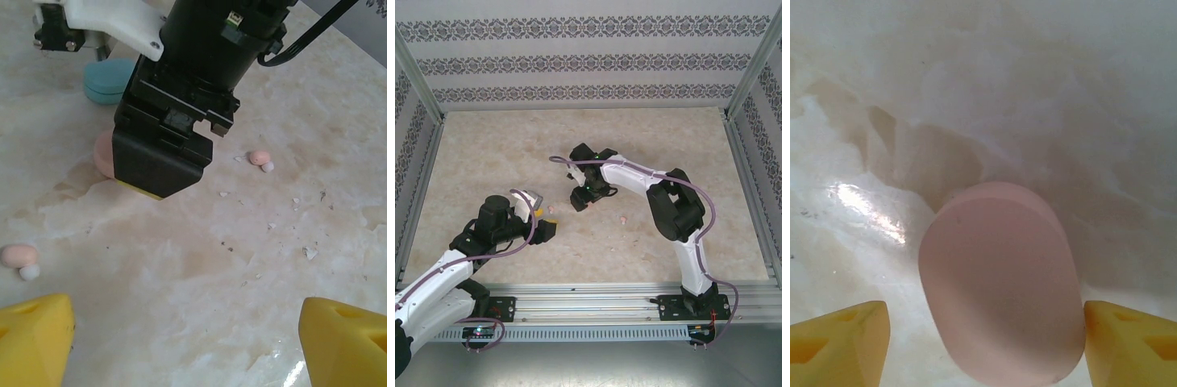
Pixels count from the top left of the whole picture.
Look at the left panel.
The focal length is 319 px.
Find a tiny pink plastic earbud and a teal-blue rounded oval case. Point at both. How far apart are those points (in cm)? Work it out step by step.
Tiny pink plastic earbud: at (259, 158), depth ~ 32.7 cm
Teal-blue rounded oval case: at (109, 80), depth ~ 29.7 cm
Offset in the image plane ~ 16.2 cm
Depth offset = 32.7 - 29.7 = 3.0 cm
Total distance = sqrt(offset in the image plane**2 + depth offset**2) = sqrt(16.2**2 + 3.0**2) = 16.5 cm
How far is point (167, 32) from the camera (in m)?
0.17
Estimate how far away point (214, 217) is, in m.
0.28
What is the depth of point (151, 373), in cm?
20.4
